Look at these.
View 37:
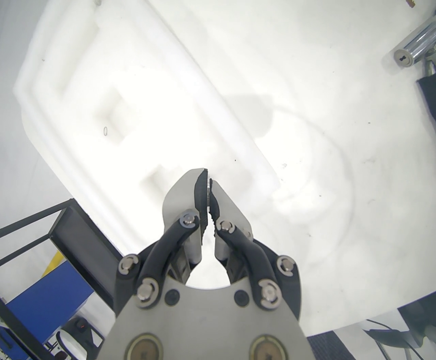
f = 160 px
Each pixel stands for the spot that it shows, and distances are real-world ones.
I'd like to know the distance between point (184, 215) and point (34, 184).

70.8 inches.

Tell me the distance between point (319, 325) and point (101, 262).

30.6 inches.

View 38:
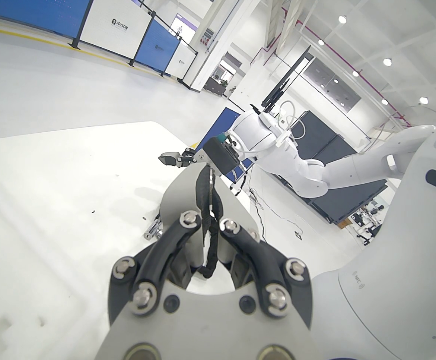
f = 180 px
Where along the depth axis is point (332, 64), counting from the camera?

230.9 inches.

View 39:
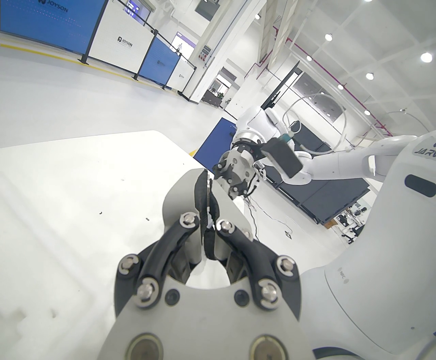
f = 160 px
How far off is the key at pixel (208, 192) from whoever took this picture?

4.7 inches.

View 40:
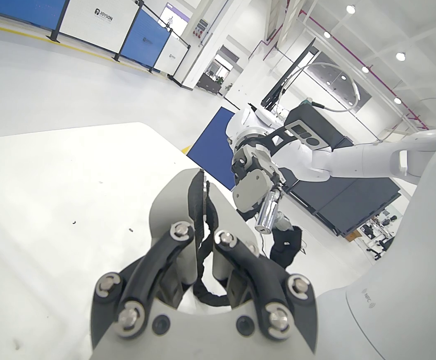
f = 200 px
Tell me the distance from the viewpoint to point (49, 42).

93.7 inches.

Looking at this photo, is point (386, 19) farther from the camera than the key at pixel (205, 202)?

Yes.

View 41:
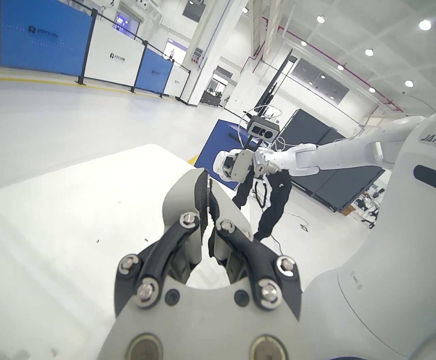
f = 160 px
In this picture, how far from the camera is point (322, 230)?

108.7 inches.

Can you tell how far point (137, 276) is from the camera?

2.8 inches.

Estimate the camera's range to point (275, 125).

13.8 inches.

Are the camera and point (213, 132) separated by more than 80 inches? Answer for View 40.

No.

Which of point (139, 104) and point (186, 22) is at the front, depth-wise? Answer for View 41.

Point (139, 104).

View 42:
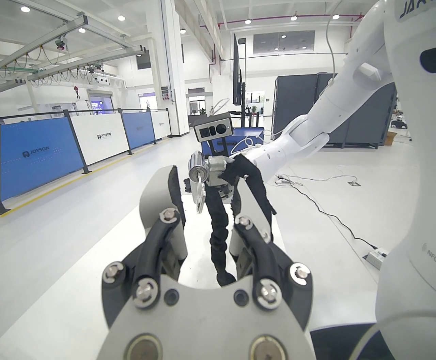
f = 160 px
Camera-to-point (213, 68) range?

251.7 inches.

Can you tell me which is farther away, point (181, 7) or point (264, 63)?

Point (264, 63).

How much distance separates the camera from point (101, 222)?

64.8 inches.

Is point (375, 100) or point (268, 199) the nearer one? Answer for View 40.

Point (268, 199).

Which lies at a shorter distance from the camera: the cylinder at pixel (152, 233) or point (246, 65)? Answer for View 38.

The cylinder at pixel (152, 233).

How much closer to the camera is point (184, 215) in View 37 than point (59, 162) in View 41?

44.2 inches.

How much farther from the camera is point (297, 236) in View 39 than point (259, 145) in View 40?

95.8 inches.

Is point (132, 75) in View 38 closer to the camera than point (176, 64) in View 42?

Yes.

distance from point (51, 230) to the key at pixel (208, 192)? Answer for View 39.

11.5 inches.

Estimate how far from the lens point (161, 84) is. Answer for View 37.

5.6 inches.

